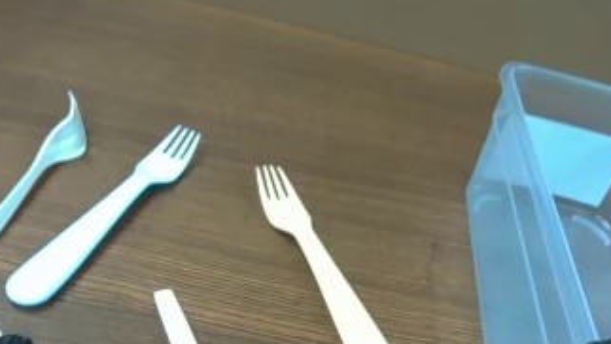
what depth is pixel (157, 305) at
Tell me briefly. In camera coordinates, pixel (157, 305) has a depth of 308mm.
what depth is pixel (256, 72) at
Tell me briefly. In camera coordinates, pixel (256, 72) has a depth of 518mm.
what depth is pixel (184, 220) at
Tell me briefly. In camera coordinates, pixel (184, 220) has a depth of 361mm.
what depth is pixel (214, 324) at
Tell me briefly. In camera coordinates, pixel (214, 324) has a depth of 307mm.
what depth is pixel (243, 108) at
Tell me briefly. In camera coordinates, pixel (243, 108) has a depth of 470mm.
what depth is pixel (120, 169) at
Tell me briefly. In camera coordinates, pixel (120, 169) has a depth of 386mm.
